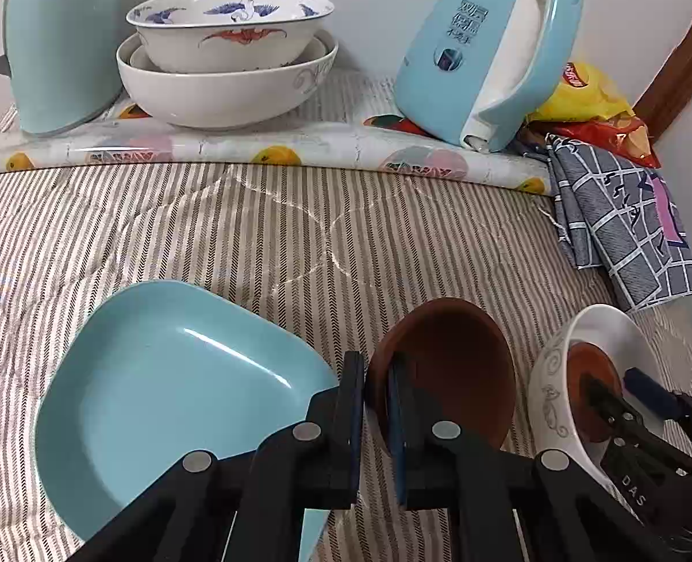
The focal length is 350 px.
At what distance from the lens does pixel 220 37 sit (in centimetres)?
18.2

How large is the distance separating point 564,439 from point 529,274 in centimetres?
16.0

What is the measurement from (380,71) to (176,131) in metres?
0.28

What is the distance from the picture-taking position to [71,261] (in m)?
0.19

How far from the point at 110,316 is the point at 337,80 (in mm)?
341

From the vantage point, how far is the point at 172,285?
160 millimetres

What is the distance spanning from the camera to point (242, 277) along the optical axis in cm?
21.5

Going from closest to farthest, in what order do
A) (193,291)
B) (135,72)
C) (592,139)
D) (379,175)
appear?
1. (193,291)
2. (135,72)
3. (379,175)
4. (592,139)

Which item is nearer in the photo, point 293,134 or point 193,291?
point 193,291

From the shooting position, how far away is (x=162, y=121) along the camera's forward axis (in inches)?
9.79

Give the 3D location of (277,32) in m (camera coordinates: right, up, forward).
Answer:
(-0.050, 0.170, 0.196)

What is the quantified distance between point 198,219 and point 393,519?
0.23 meters

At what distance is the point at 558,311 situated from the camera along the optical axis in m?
0.26

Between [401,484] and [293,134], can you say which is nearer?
[401,484]

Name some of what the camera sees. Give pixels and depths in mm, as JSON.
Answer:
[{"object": "fruit-printed oilcloth", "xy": [263, 150], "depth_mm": 249}]

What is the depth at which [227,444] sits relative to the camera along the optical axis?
0.16m

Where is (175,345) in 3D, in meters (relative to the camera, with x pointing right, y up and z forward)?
(-0.089, -0.034, 0.168)

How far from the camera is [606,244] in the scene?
258 millimetres
